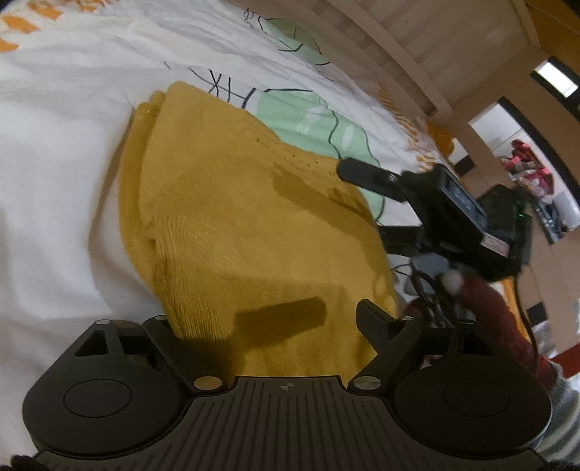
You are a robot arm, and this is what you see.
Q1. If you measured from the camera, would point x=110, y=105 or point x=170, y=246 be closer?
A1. point x=170, y=246

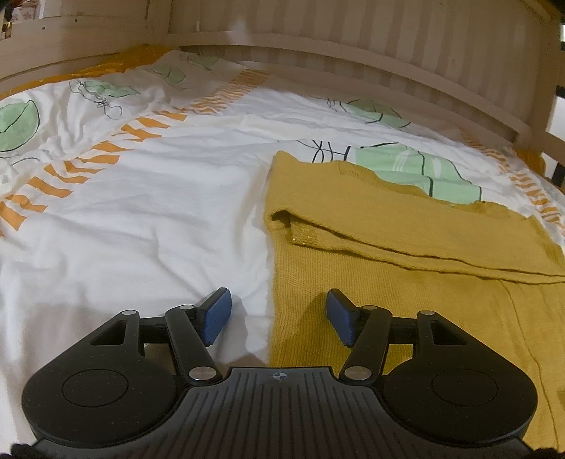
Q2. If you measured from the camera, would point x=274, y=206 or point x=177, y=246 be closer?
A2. point x=177, y=246

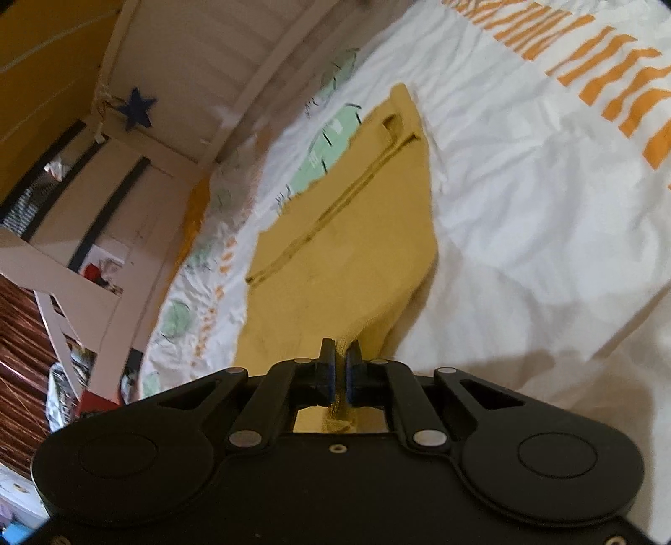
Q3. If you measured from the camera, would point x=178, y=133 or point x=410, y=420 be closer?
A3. point x=410, y=420

